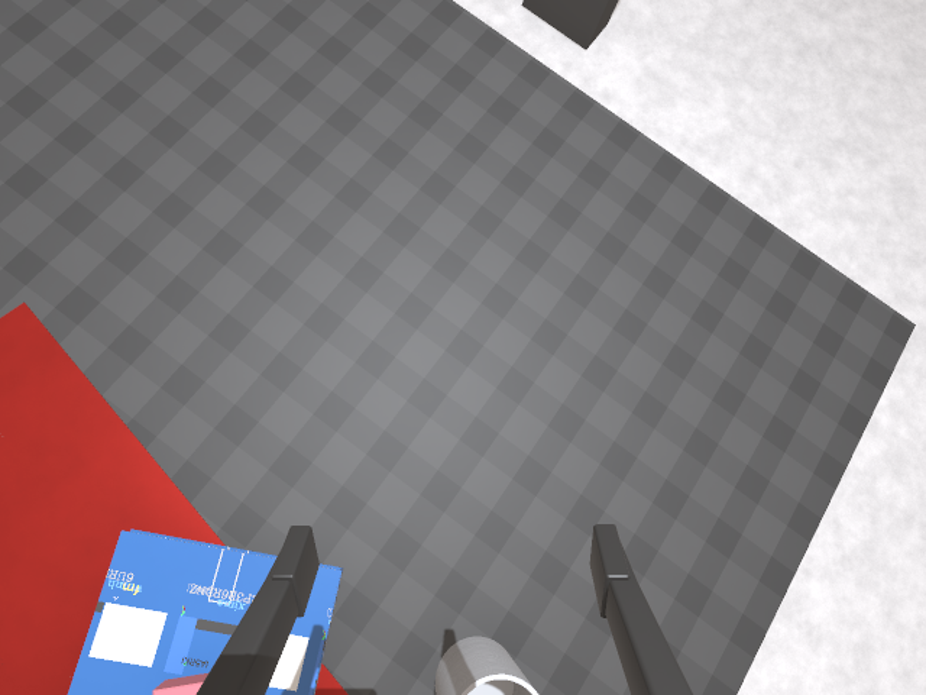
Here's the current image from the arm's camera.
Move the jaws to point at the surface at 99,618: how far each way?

Adjust 0.268 m left and 0.251 m down.

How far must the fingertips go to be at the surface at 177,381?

The fingertips are 0.407 m from the surface at 177,381.

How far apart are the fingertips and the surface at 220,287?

It's 0.425 m.

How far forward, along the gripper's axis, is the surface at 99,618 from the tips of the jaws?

About 0.156 m along the axis.

